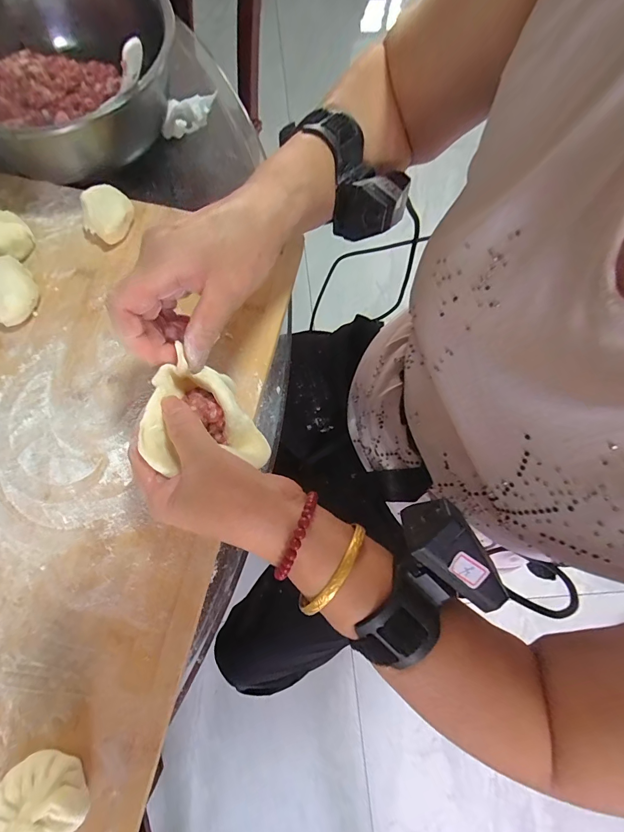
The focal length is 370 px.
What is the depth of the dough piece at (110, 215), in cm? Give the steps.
Edge pixels: (107, 184), (107, 247)
Actual size: about 5.7 cm
Size in pixels = 247 - 184 = 63 px
Distance = focal length * actual size / size in pixels = 370 * 5.7 / 63 = 33.5 cm
